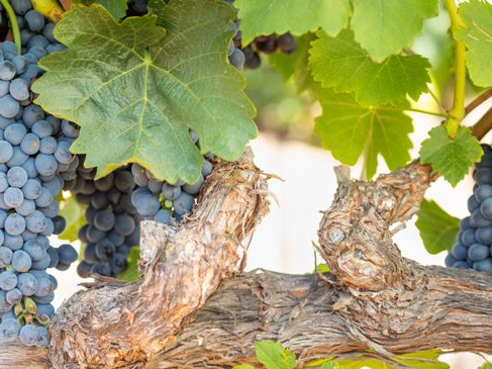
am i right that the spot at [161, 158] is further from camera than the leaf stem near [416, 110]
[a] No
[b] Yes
[a]
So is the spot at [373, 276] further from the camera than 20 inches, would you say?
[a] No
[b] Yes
[b]
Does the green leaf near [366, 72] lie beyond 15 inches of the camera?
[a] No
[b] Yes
[b]
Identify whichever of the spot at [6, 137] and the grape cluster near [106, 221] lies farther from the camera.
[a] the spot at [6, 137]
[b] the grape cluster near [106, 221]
[b]
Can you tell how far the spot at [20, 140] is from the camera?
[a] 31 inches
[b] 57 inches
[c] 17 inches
[a]
